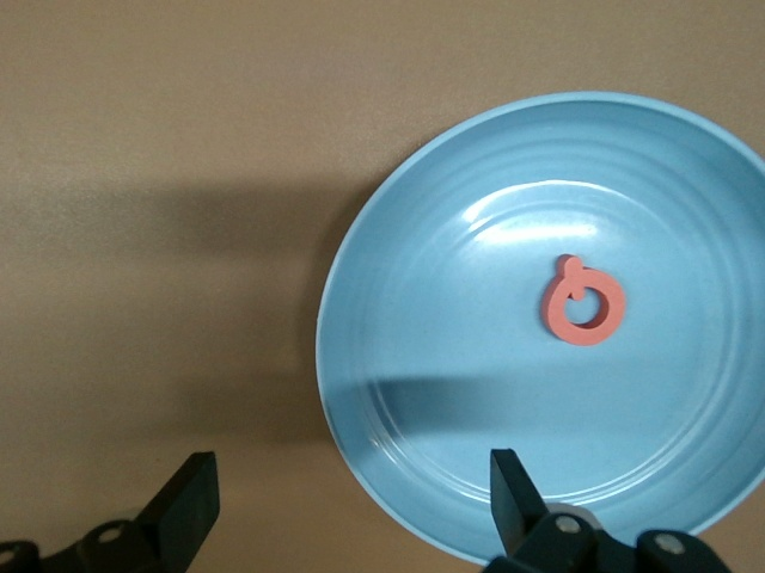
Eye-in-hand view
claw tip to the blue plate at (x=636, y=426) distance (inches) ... 5.2
